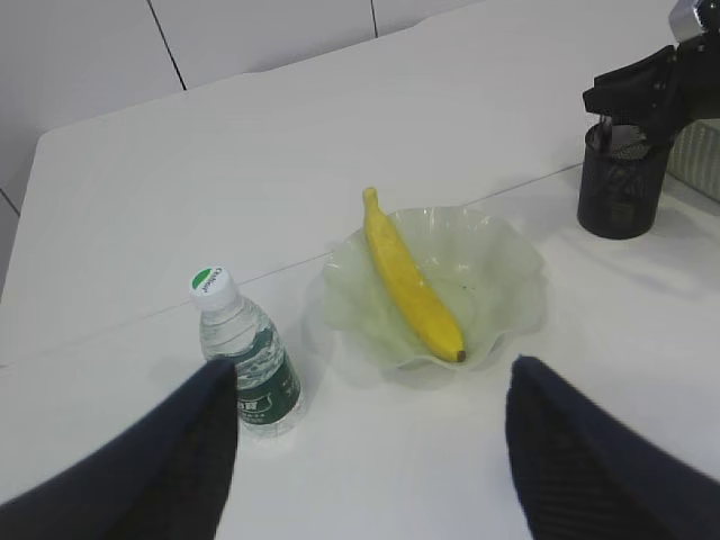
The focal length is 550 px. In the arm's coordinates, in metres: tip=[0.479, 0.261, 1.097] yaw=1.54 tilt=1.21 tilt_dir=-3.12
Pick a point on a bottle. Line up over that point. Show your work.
Bottle: at (245, 366)
Spot straight below the gripper: below the image
Error right in the image ≈ -0.123 m
Error up in the image ≈ 0.187 m
Image right, in the arm's axes = (cos(yaw), sin(yaw)) = (cos(1.54), sin(1.54)) = (0.031, 1.000)
Image up, in the arm's axes = (-sin(yaw), cos(yaw)) = (-1.000, 0.031)
Move = error right · image right + error up · image up = -0.123 · (0.031, 1.000) + 0.187 · (-1.000, 0.031) = (-0.191, -0.117) m
Target = tip + move = (0.479, 0.261) + (-0.191, -0.117) = (0.288, 0.144) m
Distance to move = √((-0.191)² + (-0.117)²) = 0.224 m
Lined up already (within 0.02 m)? 0.224 ≥ 0.02, so no
